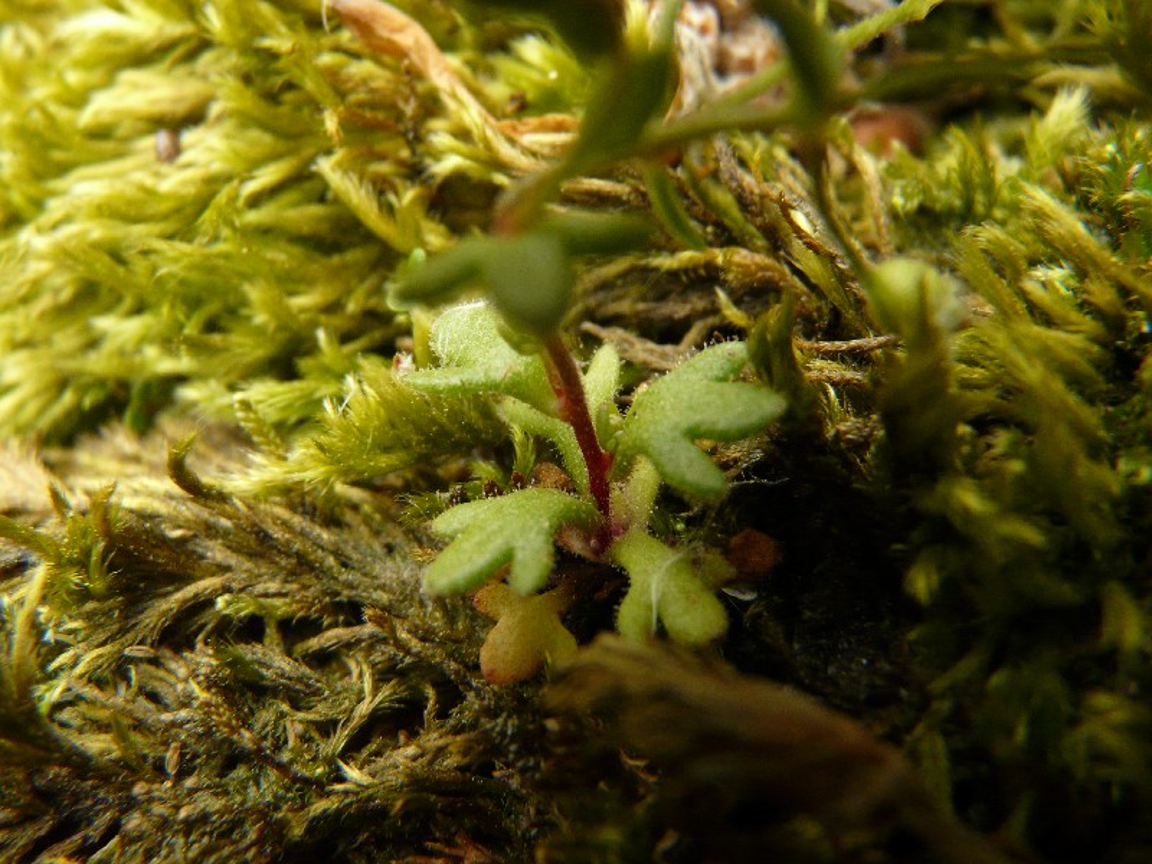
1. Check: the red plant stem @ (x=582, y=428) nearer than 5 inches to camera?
yes
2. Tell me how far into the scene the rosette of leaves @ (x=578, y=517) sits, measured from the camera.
Somewhere near 2.0 inches.
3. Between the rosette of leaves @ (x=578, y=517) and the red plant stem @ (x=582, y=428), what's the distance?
roughly 0.2 inches
